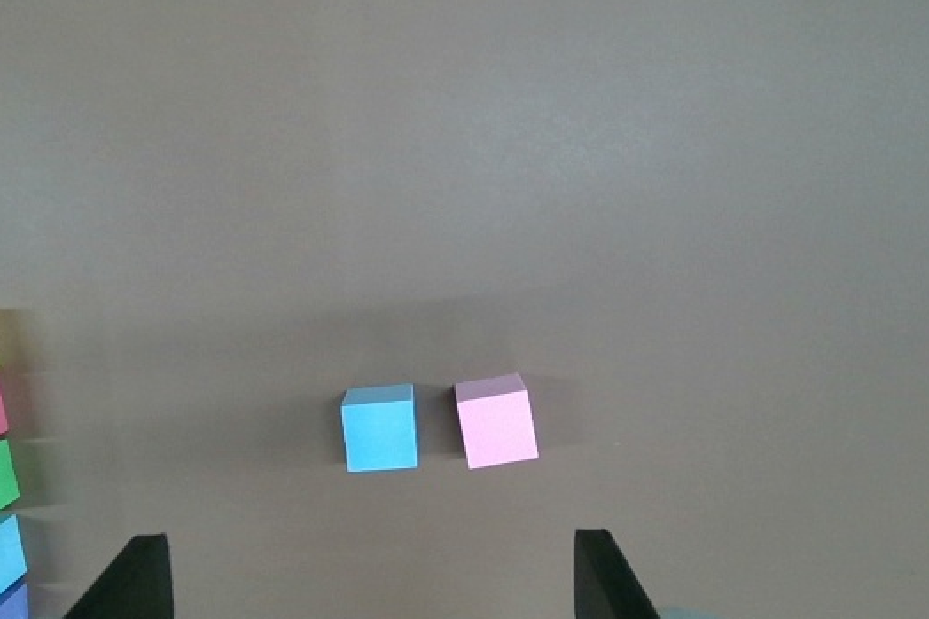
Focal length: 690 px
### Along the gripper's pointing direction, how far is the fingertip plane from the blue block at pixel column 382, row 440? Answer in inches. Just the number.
16.4

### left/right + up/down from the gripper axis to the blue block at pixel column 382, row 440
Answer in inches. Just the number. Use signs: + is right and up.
[-0.7, -4.5]

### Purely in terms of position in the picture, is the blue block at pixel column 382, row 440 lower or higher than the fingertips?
higher

